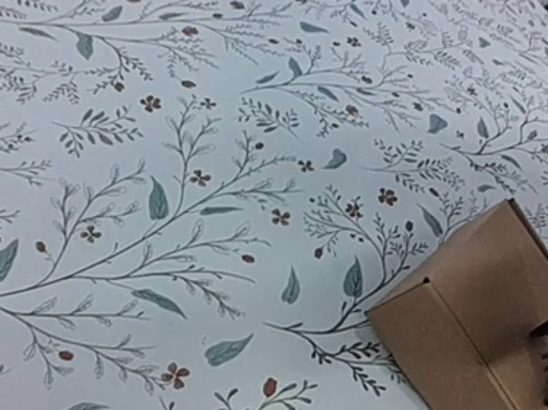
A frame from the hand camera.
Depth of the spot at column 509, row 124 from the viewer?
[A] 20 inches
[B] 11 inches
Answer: [A]
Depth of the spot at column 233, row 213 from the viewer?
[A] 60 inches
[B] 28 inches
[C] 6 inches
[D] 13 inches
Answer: [D]
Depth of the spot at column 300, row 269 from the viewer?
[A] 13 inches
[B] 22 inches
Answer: [A]
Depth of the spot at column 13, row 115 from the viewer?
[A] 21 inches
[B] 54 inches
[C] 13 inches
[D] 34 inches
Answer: [C]
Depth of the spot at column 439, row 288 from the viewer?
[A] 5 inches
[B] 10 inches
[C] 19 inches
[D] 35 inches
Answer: [B]
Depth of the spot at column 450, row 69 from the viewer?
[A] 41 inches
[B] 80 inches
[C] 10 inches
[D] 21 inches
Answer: [D]
